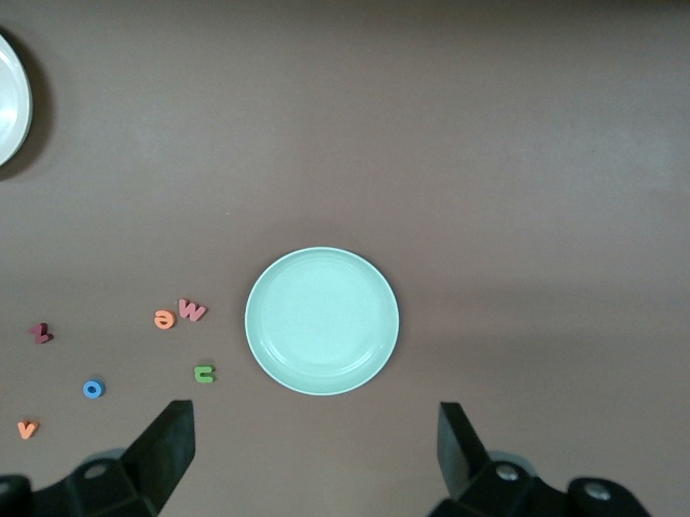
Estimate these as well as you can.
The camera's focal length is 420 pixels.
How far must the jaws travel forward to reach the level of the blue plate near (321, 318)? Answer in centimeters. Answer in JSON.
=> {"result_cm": 39.3}
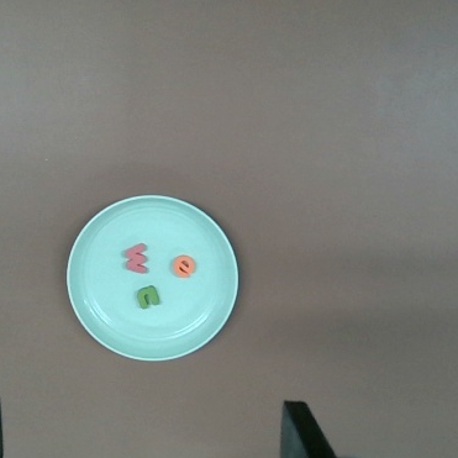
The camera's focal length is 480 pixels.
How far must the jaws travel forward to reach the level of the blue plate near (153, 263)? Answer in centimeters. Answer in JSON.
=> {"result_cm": 41.2}
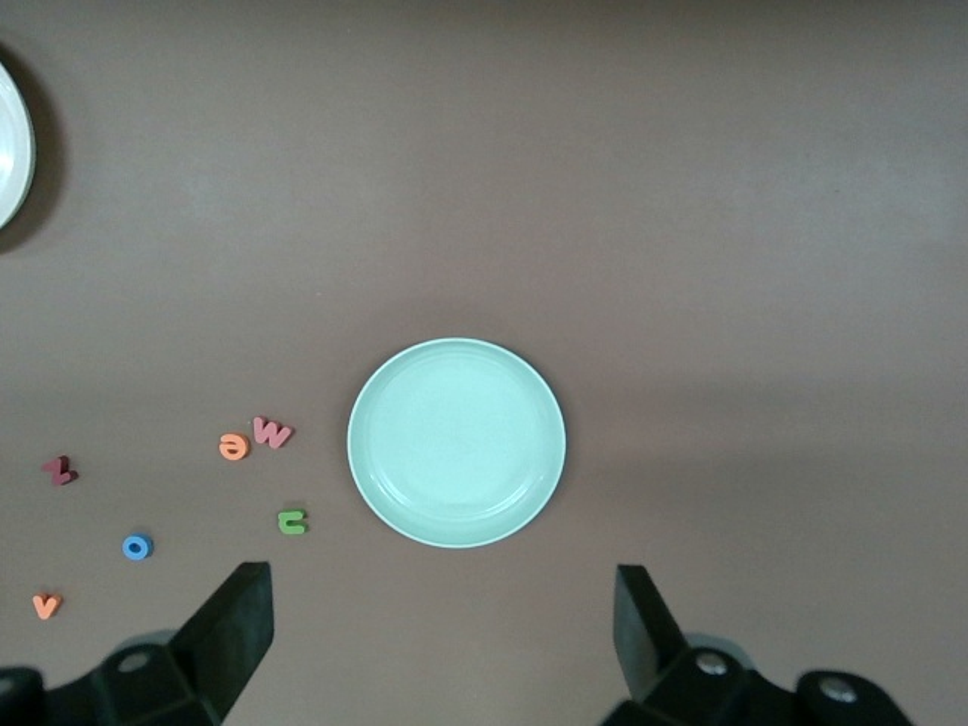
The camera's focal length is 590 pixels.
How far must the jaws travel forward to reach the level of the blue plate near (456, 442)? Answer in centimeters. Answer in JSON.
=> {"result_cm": 38.8}
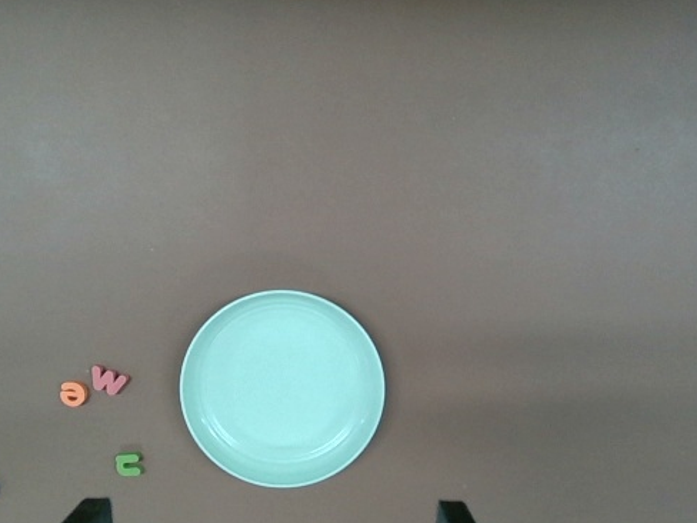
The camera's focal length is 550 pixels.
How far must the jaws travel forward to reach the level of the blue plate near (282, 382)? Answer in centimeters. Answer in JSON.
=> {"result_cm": 39.1}
